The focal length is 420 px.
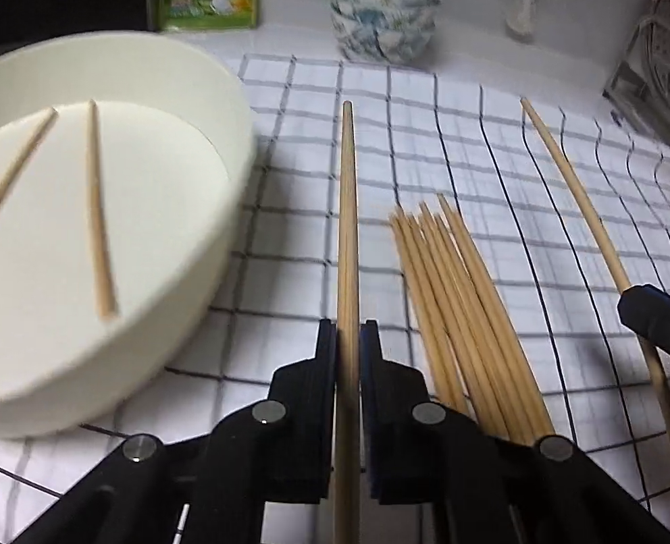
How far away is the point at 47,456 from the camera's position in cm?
14.9

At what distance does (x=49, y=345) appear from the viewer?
0.161 m

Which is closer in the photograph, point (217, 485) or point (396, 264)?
point (217, 485)

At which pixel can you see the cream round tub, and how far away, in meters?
(213, 100), 0.235 meters

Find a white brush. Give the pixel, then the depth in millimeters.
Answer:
(525, 13), 428 millimeters

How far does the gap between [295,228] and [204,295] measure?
0.094 metres

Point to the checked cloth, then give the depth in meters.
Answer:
(483, 154), 0.339 meters

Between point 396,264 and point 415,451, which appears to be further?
point 396,264

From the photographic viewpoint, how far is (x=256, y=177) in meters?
0.280

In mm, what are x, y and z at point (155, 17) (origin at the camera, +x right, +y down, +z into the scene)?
(-231, -311, 412)

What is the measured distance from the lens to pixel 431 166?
317 mm

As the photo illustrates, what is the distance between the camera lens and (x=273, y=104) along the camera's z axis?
337 mm

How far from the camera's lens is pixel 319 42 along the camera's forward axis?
0.447 m

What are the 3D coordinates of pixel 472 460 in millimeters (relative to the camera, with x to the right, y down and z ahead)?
(24, 34, 65)

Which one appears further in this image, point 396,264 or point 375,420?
point 396,264

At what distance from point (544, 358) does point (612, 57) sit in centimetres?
54.5

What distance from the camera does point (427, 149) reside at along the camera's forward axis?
13.00 inches

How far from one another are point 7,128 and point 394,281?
32.8 cm

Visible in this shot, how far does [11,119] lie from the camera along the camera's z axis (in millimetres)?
247

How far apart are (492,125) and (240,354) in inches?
12.52

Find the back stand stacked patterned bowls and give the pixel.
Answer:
(385,16)
